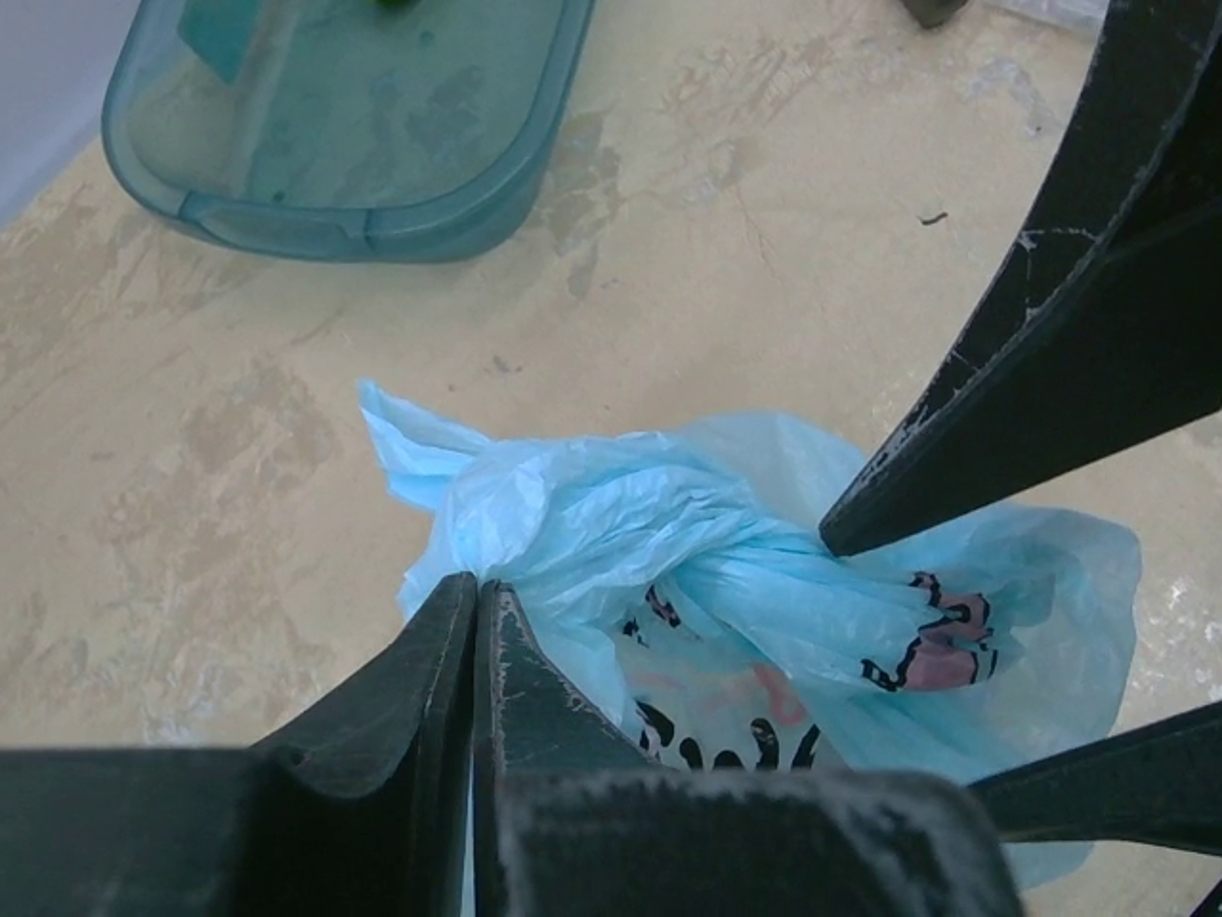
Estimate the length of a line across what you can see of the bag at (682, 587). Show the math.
Actual size ≈ 15.4 cm
Edge pixels: (412, 567), (1132, 622)
Apparent size = √((1132 - 412)² + (622 - 567)²) = 722 px
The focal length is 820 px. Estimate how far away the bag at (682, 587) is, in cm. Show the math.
Depth = focal length · actual size / apparent size = 820 · 15.4 / 722 = 17.5 cm
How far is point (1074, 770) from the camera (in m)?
0.118
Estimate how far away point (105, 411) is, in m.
0.478
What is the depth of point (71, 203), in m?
0.529
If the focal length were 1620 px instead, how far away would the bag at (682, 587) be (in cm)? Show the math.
Depth = focal length · actual size / apparent size = 1620 · 15.4 / 722 = 34.6 cm
